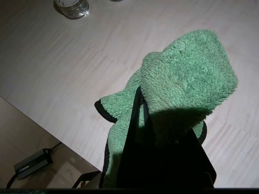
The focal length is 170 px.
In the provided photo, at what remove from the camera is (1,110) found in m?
1.32

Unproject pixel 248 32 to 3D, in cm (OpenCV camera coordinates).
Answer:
(25.0, -13.6, 34.6)

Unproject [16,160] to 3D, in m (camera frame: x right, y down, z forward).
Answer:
(-0.749, 0.424, 1.203)

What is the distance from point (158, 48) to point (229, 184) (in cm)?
29.4

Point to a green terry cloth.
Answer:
(184, 78)

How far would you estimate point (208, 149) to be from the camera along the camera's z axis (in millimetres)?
305

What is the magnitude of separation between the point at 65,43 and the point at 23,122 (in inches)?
42.30

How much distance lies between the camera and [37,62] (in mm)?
426

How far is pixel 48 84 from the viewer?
40.5 cm

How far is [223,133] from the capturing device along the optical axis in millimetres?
307

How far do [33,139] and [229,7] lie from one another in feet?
4.30

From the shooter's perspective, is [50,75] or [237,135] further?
[50,75]

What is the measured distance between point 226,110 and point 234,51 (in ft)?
0.41

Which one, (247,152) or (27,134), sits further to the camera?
(27,134)

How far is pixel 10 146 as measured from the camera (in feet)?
4.06

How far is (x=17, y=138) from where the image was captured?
1.24 meters

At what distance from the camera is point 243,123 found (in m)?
0.30

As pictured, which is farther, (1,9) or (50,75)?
(1,9)
